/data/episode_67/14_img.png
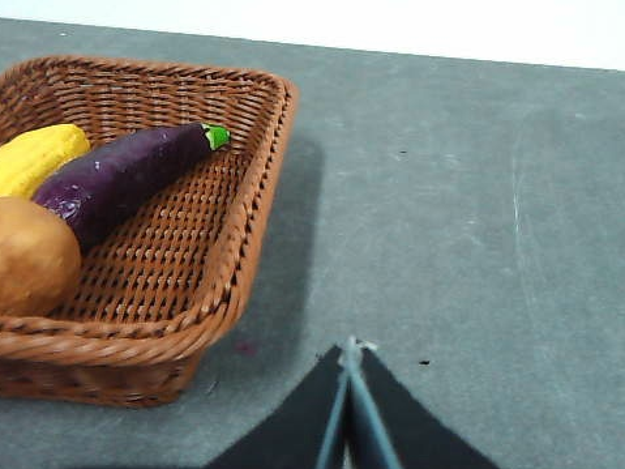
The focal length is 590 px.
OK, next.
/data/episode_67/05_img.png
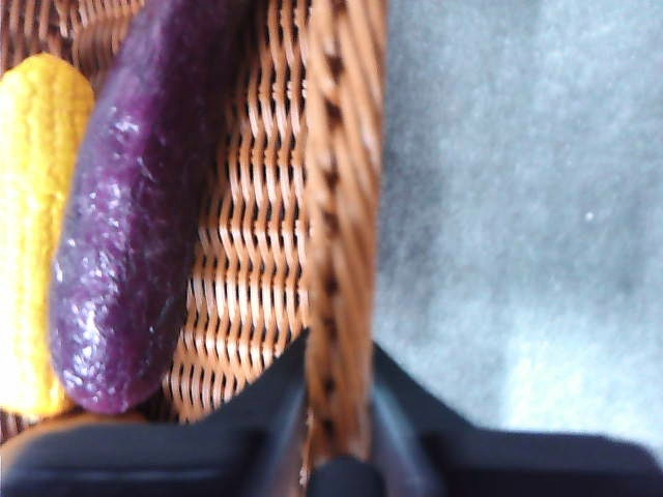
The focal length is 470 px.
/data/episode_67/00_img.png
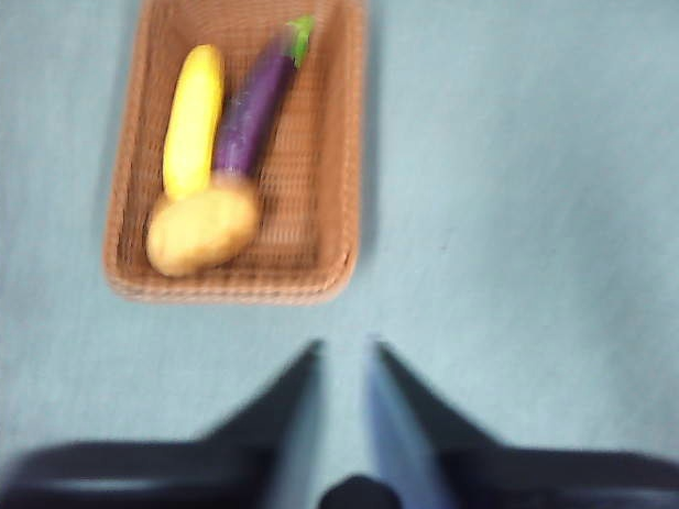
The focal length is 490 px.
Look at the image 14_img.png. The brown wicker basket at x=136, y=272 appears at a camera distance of 0.323 metres.
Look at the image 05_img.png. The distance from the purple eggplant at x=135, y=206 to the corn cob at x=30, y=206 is 0.052 metres.
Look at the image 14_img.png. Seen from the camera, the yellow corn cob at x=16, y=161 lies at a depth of 0.332 metres.
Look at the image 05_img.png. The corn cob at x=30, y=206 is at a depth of 0.166 metres.
